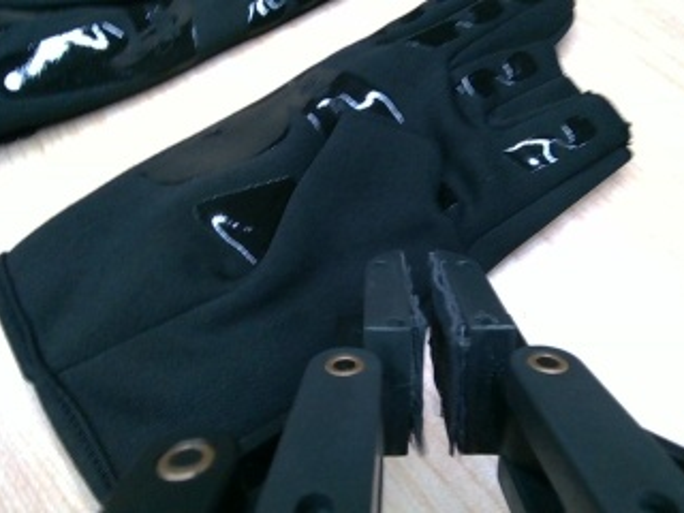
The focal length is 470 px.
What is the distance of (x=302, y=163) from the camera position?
0.425 ft

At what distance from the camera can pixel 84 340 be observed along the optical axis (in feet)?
0.360

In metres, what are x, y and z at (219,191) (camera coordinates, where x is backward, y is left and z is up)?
(-0.127, 0.033, 0.017)

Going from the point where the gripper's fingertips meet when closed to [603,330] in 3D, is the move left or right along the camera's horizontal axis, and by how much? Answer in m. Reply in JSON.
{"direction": "right", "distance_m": 0.057}

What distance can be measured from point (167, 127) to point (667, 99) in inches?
7.13

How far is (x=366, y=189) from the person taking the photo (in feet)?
0.413

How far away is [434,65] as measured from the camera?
15.7cm

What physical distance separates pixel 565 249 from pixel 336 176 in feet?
0.243

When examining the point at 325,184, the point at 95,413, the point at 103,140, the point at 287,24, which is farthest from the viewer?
the point at 287,24

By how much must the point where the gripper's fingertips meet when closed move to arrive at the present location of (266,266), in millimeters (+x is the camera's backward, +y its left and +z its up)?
(-3, 36, 6)

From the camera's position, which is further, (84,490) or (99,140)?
(99,140)

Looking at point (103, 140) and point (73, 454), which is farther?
point (103, 140)

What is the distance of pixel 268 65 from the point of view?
176 mm

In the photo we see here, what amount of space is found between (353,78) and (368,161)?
0.115 feet

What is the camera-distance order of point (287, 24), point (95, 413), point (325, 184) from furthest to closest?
point (287, 24)
point (325, 184)
point (95, 413)

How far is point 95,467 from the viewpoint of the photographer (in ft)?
0.329

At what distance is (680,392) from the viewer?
11.9cm

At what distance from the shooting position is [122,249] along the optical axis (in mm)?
121

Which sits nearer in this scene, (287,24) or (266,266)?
(266,266)

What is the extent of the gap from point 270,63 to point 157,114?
4.5 centimetres

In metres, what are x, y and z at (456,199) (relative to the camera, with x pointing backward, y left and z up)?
(-0.130, -0.033, 0.016)

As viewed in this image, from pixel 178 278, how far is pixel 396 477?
0.238 feet

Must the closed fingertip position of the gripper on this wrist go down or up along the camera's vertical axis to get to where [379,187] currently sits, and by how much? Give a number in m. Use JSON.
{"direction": "up", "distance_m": 0.028}

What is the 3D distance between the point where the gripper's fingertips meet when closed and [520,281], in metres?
0.042

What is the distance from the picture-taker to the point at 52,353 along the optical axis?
0.109 meters

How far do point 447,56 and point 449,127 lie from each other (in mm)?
33

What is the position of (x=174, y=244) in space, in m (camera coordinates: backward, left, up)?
(-0.119, 0.041, 0.003)
